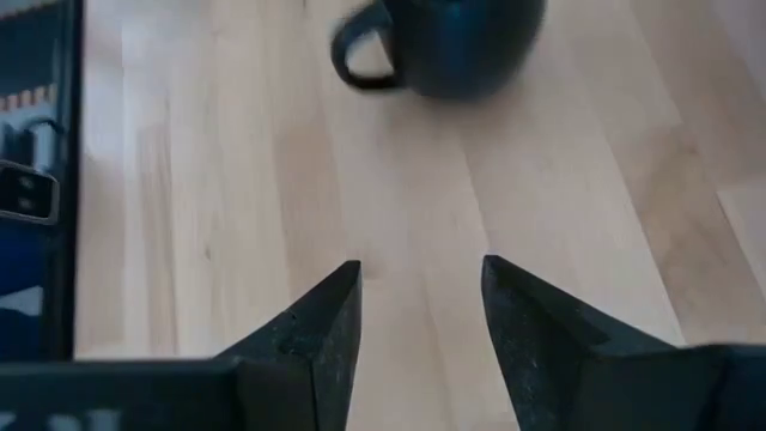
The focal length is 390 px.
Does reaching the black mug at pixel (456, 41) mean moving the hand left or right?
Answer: right
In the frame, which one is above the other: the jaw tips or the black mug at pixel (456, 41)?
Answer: the black mug at pixel (456, 41)
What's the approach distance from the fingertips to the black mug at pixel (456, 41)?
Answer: 13.6 centimeters
